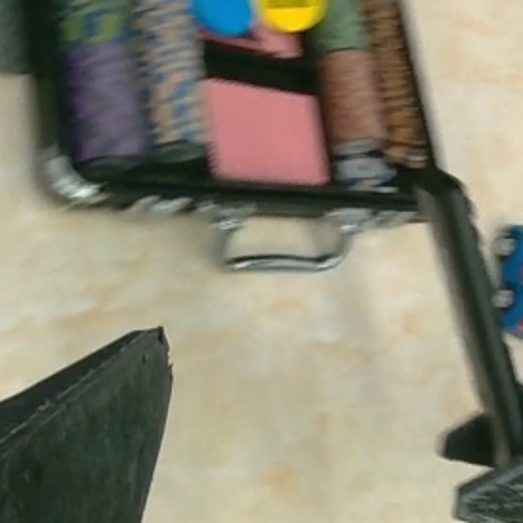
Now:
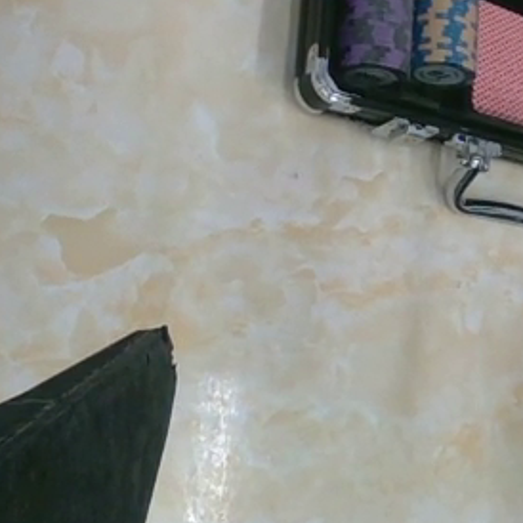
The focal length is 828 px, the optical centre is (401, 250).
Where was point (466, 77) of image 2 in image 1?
[204, 150]
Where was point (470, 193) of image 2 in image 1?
[233, 252]
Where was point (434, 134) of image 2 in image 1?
[184, 206]
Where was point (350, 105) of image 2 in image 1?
[99, 194]
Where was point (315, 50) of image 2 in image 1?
[55, 150]
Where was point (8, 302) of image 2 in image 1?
out of view
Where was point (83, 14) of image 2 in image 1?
out of view
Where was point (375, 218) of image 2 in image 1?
[146, 293]
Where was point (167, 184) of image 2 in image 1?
out of view
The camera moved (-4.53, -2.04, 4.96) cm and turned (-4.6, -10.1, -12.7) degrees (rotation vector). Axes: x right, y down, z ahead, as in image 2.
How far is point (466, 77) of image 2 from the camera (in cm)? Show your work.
Match in image 1: (204, 150)
Lens distortion: small
Corrected for the turn = (204, 150) rotated by (4.6, 10.1, 12.7) degrees = (384, 61)
Disparity in x = 384 - 466 = -82 px
Pixels from centre = 384 - 401 = -17 px
Depth = (focal length * move right - pixels from centre * move ahead) / disparity = (828 * (-4.53) - (-17) * 4.96) / (-82) = (-3750.84 - (-84.32)) / (-82) = -3666.52 / (-82) = 44.7 cm
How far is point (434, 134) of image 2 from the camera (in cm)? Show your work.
Match in image 1: (184, 206)
Lens distortion: small
Corrected for the turn = (184, 206) rotated by (4.6, 10.1, 12.7) degrees = (354, 112)
Disparity in x = 354 - 434 = -80 px
Pixels from centre = 354 - 401 = -47 px
Depth = (focal length * move right - pixels from centre * move ahead) / disparity = (828 * (-4.53) - (-47) * 4.96) / (-80) = (-3750.84 - (-233.12)) / (-80) = -3517.72 / (-80) = 44.0 cm
